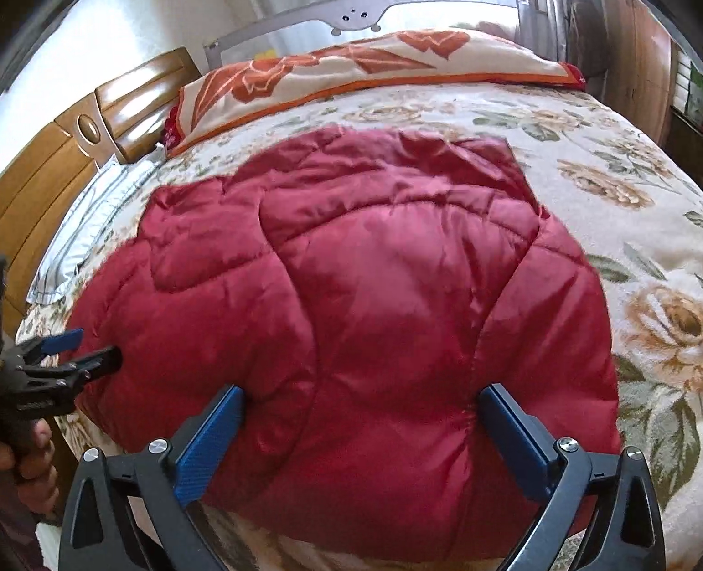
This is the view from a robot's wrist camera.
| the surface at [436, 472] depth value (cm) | 7.8 |
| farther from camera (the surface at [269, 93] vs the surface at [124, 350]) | surface at [269, 93] |
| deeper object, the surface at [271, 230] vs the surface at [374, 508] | surface at [271, 230] |
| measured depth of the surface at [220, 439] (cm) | 8.1 |
